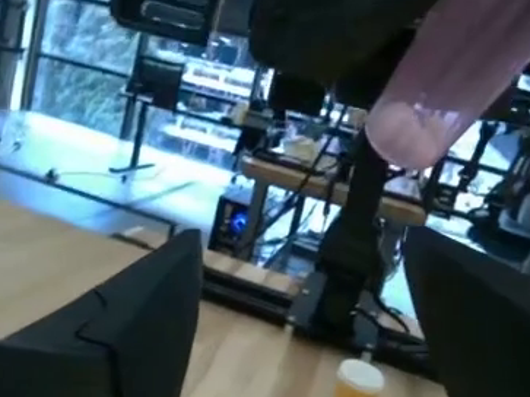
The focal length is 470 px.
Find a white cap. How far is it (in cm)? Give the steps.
Location: (359, 374)
Edge pixels: (338, 368), (383, 383)
Apparent size = √((383 - 338)² + (383 - 368)²) = 47 px
Real size ≈ 4.4 cm
Depth = focal length × real size / apparent size = 470 × 4.4 / 47 = 44.0 cm
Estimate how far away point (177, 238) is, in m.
0.100
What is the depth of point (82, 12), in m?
4.427
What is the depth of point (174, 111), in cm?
444.2
